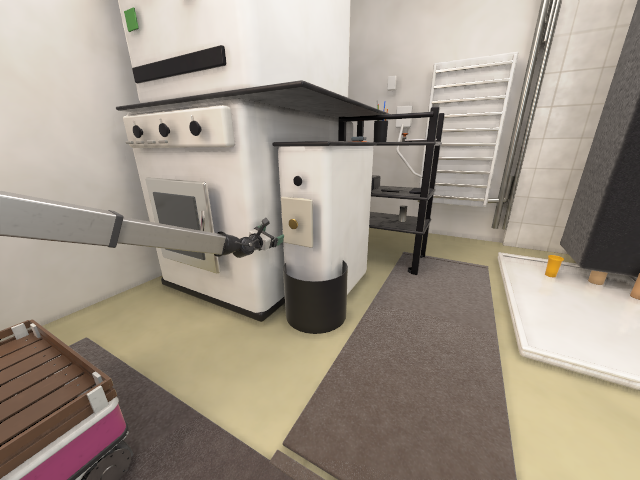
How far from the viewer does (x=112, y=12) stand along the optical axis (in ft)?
4.511

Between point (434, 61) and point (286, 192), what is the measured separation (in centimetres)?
199.9

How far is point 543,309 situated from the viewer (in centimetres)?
136.0

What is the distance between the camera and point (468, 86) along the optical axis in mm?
2068

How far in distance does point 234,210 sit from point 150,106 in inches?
24.97

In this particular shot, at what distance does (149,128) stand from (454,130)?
85.28 inches

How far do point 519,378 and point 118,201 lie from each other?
214.4 cm

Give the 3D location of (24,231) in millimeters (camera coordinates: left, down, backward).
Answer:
(620, -18, -551)

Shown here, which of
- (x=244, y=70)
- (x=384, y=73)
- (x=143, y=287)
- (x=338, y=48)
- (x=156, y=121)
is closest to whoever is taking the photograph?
(x=244, y=70)

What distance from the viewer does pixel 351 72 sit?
256.8cm

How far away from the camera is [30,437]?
528 mm

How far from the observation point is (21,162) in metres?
1.176

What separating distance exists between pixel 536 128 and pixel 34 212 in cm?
277.9

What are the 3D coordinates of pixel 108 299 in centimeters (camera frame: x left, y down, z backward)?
(124.6, 35.1, -154.7)

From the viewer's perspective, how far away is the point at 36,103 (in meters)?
1.188

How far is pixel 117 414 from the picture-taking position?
2.160 feet

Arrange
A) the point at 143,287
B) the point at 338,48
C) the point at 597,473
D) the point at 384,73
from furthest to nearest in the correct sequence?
1. the point at 384,73
2. the point at 143,287
3. the point at 338,48
4. the point at 597,473

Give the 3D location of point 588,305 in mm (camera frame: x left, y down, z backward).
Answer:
(-1422, 347, -1391)

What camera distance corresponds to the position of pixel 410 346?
114.6 centimetres

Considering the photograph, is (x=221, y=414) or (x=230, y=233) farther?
(x=230, y=233)

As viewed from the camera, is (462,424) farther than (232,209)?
No

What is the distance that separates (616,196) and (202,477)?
220.4 centimetres

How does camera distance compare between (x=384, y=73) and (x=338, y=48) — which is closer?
(x=338, y=48)
